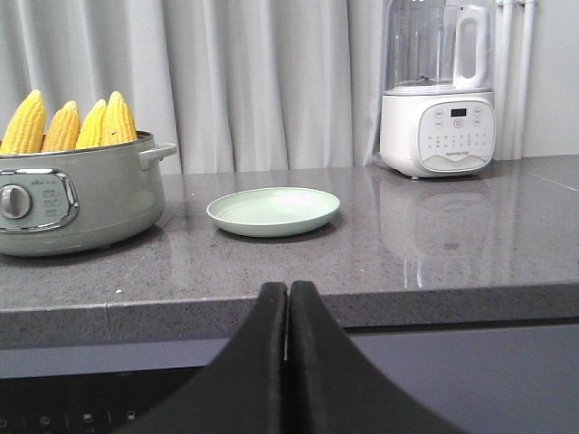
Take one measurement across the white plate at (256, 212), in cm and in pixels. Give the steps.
True size ≈ 18.5 cm
Edge pixels: (206, 212), (336, 212)
Size in the image = 336 - 206 = 130 px
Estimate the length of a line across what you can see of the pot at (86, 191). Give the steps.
True size ≈ 11.9 cm
Edge pixels: (79, 150), (96, 247)
Size in the image = √((96 - 79)² + (247 - 150)²) = 98 px
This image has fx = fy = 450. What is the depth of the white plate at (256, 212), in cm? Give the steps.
Distance from the camera = focal length × true size / size in the image = 450 × 18.5 / 130 = 64.0 cm
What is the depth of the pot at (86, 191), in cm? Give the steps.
Distance from the camera = focal length × true size / size in the image = 450 × 11.9 / 98 = 54.6 cm
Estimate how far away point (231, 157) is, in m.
1.043
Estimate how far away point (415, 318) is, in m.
0.448
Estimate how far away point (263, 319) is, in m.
0.096
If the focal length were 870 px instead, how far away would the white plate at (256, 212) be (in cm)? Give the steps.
Distance from the camera = focal length × true size / size in the image = 870 × 18.5 / 130 = 123.8 cm
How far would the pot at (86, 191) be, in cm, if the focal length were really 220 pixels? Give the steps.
Distance from the camera = focal length × true size / size in the image = 220 × 11.9 / 98 = 26.7 cm
